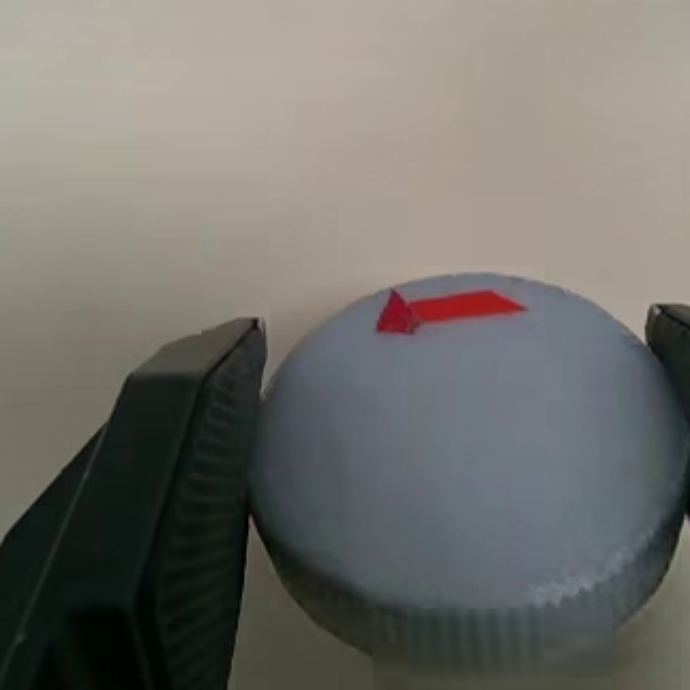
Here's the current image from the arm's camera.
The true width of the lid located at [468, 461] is four centimetres.
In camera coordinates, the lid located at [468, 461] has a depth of eight centimetres.
